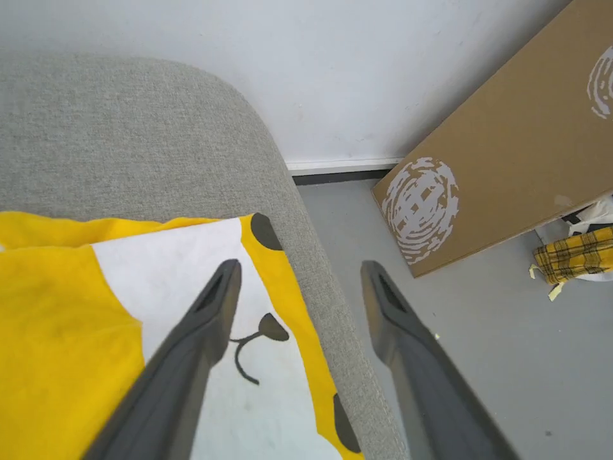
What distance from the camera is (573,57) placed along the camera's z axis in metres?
0.425

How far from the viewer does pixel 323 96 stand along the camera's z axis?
478 mm

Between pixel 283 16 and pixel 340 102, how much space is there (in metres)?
0.184

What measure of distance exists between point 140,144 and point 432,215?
0.577 metres

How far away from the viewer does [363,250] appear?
69.1 cm

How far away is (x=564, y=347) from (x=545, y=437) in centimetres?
24.6

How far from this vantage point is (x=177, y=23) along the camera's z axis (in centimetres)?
30.7

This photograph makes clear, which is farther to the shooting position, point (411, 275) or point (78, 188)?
point (411, 275)

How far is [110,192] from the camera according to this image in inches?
7.10

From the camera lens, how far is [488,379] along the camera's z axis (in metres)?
0.670

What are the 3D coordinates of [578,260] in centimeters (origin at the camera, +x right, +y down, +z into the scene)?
(73.5, 8.4, 84.0)

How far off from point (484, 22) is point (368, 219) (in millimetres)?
418

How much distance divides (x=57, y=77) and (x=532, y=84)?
23.22 inches

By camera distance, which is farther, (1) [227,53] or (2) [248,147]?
(1) [227,53]

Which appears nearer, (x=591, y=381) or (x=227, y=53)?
(x=227, y=53)

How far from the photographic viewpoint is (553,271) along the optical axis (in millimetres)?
892

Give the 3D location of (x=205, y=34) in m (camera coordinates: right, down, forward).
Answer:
(-0.107, -0.207, 0.327)

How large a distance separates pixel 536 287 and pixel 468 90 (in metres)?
0.594

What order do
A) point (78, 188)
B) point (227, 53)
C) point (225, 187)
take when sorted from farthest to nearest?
point (227, 53), point (225, 187), point (78, 188)

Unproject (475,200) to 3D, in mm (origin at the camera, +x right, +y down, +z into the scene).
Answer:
(305, -54, 571)

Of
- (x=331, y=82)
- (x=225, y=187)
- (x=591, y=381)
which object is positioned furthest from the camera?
(x=591, y=381)

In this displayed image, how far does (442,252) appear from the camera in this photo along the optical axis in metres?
0.643

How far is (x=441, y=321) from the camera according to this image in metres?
0.687
